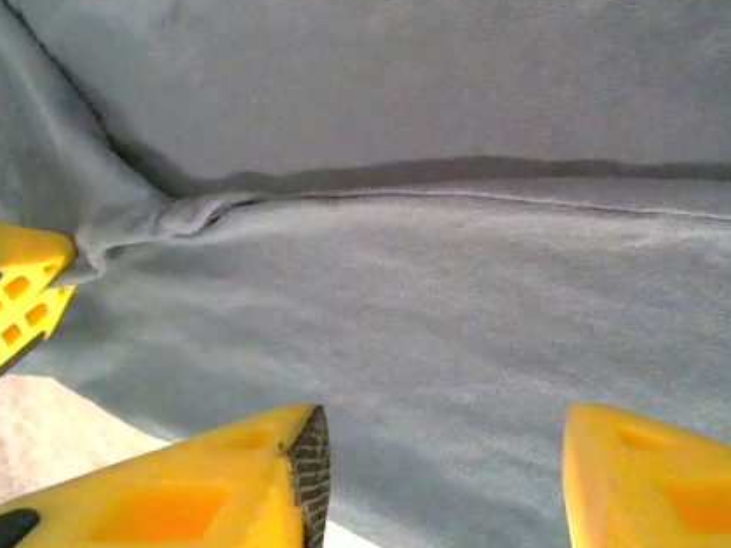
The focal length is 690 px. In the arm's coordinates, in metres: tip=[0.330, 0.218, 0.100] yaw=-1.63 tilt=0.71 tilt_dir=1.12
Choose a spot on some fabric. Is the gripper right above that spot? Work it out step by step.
Fabric: at (348, 46)
Spot straight below the gripper: (677, 270)
Offset right in the image ≈ -0.104 m
Offset up in the image ≈ 0.053 m
Image right, in the arm's axes = (cos(yaw), sin(yaw)) = (cos(-1.63), sin(-1.63)) = (-0.059, -0.998)
Image up, in the arm's axes = (-sin(yaw), cos(yaw)) = (0.998, -0.059)
Move = offset right * image right + offset up * image up = -0.104 * (-0.059, -0.998) + 0.053 * (0.998, -0.059) = (0.059, 0.101) m
Target = tip + move = (0.330, 0.218) + (0.059, 0.101) = (0.389, 0.319) m
Length of the move = sqrt(0.059^2 + 0.101^2) = 0.117 m
Lined up (within 0.02 m)? 0.117 >= 0.02, so no
